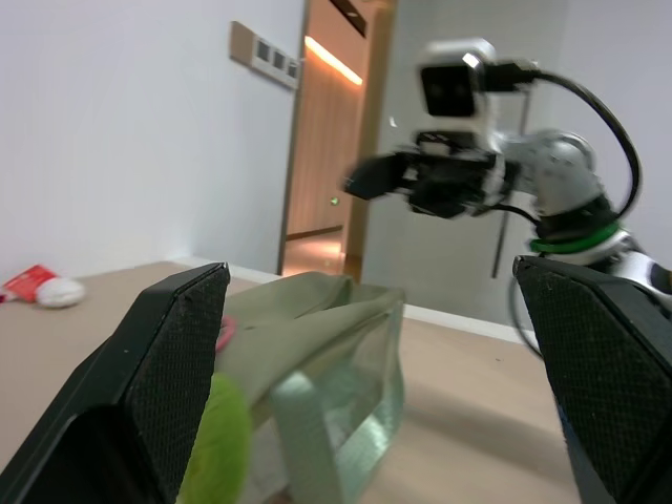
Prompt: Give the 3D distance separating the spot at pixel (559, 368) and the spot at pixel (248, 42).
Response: 115.0 cm

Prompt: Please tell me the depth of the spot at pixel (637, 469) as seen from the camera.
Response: 6.2 cm

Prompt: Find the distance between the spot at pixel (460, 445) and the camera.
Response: 37.7 cm

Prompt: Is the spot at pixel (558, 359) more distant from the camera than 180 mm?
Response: Nope

